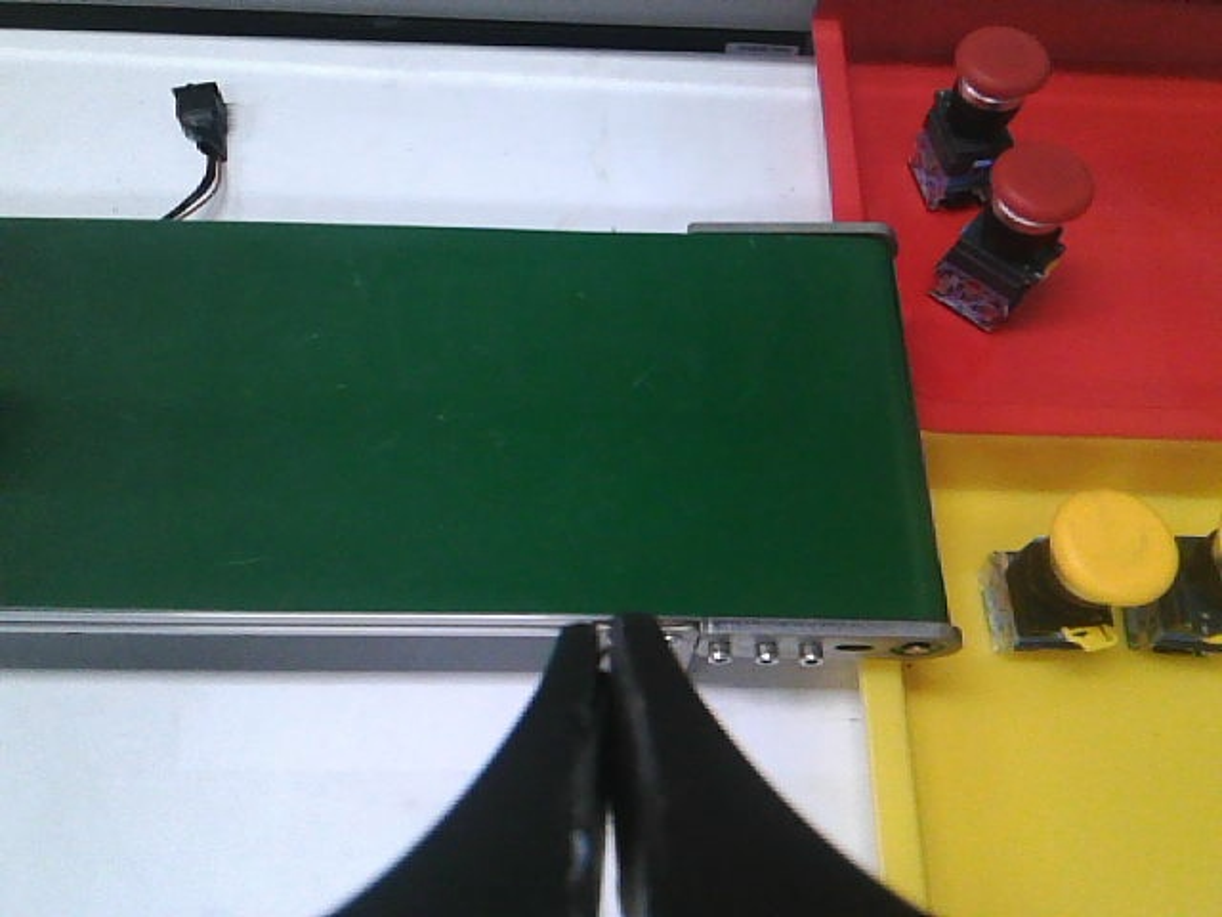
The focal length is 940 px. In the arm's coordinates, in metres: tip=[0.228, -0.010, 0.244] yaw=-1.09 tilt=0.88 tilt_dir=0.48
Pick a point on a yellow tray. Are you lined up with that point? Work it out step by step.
Yellow tray: pixel (1045, 782)
Spot straight below the gripper: (630, 872)
Offset right in the picture ~ 0.145 m
Offset up in the picture ~ 0.027 m
Picture right, in the arm's axes = (cos(yaw), sin(yaw)) = (cos(-1.09), sin(-1.09)) = (0.462, -0.887)
Picture up, in the arm's axes = (-sin(yaw), cos(yaw)) = (0.887, 0.462)
Move = offset right * picture right + offset up * picture up = 0.145 * (0.462, -0.887) + 0.027 * (0.887, 0.462) = (0.091, -0.116) m
Target = tip + move = (0.228, -0.010) + (0.091, -0.116) = (0.319, -0.126) m
Length of the move = sqrt(0.091**2 + (-0.116)**2) = 0.147 m
Lined up (within 0.02 m)? 0.147 >= 0.02, so no
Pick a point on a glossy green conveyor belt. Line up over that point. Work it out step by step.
Glossy green conveyor belt: pixel (260, 415)
Spot straight below the gripper: (630, 872)
Offset right in the picture ~ -0.119 m
Offset up in the picture ~ 0.134 m
Picture right, in the arm's axes = (cos(yaw), sin(yaw)) = (cos(-1.09), sin(-1.09)) = (0.462, -0.887)
Picture up, in the arm's axes = (-sin(yaw), cos(yaw)) = (0.887, 0.462)
Move = offset right * picture right + offset up * picture up = -0.119 * (0.462, -0.887) + 0.134 * (0.887, 0.462) = (0.064, 0.167) m
Target = tip + move = (0.228, -0.010) + (0.064, 0.167) = (0.292, 0.157) m
Length of the move = sqrt(0.064**2 + 0.167**2) = 0.179 m
Lined up before moving (within 0.02 m)? 0.179 >= 0.02, so no
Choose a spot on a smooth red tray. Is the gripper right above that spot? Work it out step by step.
Smooth red tray: pixel (1110, 352)
Spot straight below the gripper: (630, 872)
Offset right in the picture ~ 0.213 m
Offset up in the picture ~ 0.201 m
Picture right, in the arm's axes = (cos(yaw), sin(yaw)) = (cos(-1.09), sin(-1.09)) = (0.462, -0.887)
Picture up, in the arm's axes = (-sin(yaw), cos(yaw)) = (0.887, 0.462)
Move = offset right * picture right + offset up * picture up = 0.213 * (0.462, -0.887) + 0.201 * (0.887, 0.462) = (0.277, -0.096) m
Target = tip + move = (0.228, -0.010) + (0.277, -0.096) = (0.505, -0.106) m
Length of the move = sqrt(0.277**2 + (-0.096)**2) = 0.293 m
Lined up (within 0.02 m)? 0.293 >= 0.02, so no
